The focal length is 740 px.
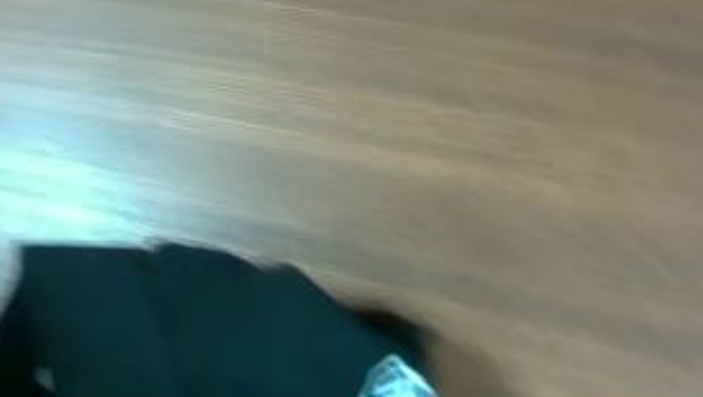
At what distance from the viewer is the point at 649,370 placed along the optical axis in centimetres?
32.9

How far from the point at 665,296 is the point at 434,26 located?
16.5cm

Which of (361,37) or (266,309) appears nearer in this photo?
(266,309)

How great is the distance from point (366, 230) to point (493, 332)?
0.074 metres

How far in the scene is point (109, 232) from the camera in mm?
379

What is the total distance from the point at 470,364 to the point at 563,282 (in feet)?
0.180

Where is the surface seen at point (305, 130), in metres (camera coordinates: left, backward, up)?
(0.025, -0.377, 0.035)

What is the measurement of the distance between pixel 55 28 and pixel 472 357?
0.295 metres

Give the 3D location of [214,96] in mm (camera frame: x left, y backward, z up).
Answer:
(74, -388, 55)

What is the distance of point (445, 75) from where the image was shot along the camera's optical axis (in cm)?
37.3

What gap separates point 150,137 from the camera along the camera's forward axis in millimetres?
388

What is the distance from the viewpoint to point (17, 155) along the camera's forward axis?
39.8 cm

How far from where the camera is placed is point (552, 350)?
336 millimetres

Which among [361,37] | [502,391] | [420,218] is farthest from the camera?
[361,37]

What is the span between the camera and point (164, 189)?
0.380m

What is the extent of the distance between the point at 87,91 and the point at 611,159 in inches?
10.80

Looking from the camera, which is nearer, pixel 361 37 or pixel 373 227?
pixel 373 227

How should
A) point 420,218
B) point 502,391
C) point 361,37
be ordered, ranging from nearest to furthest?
point 502,391
point 420,218
point 361,37

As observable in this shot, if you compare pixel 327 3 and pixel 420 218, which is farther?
pixel 327 3

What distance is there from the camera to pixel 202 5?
0.403 m

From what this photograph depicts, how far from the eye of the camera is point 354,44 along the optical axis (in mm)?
384

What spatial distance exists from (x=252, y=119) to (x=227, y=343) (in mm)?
129

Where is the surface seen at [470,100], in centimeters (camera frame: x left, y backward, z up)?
(-5.7, -36.8, 4.8)
